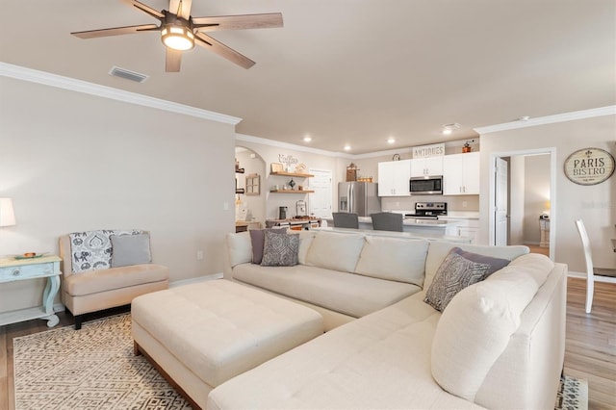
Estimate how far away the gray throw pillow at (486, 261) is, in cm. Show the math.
Opposite edges: (451, 250), (508, 264)
Physical size: about 36.9 cm
Size in pixels = sqrt((508 - 451)^2 + (264 - 250)^2) = 59 px
Focal length: about 300 px
Distance from the camera = focal length * physical size / size in pixels = 300 * 36.9 / 59 = 187.6 cm
